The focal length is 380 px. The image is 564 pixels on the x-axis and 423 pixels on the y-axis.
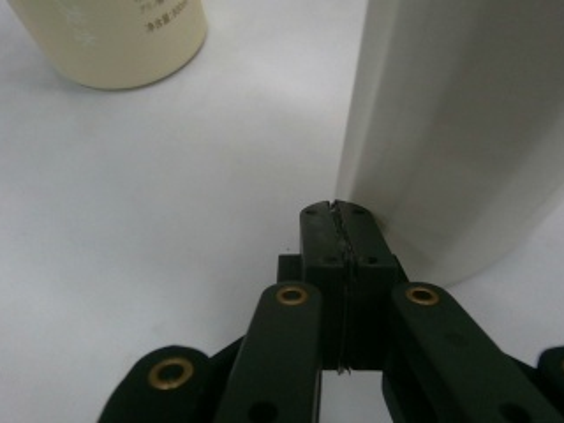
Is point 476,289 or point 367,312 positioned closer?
point 367,312

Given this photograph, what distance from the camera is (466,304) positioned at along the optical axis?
0.124m

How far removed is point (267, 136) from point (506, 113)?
0.103 metres

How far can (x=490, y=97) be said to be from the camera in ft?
0.242

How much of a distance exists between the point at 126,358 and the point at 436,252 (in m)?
0.099

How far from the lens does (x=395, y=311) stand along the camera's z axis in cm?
6.7

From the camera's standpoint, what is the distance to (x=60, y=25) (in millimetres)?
151

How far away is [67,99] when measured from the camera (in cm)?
18.1

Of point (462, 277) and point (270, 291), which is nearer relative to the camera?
point (270, 291)

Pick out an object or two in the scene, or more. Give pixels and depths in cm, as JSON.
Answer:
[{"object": "beige bottle", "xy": [115, 34], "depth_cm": 15.6}]

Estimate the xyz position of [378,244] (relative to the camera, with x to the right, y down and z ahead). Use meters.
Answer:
(0.021, 0.007, 0.082)

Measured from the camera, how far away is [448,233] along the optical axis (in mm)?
109

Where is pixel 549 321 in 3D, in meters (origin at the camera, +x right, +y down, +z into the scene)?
(0.087, 0.036, 0.120)

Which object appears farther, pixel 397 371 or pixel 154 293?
pixel 154 293

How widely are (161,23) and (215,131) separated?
0.163 ft

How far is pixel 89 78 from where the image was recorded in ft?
0.572

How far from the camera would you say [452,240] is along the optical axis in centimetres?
11.1

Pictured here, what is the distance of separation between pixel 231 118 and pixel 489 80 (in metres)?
0.117
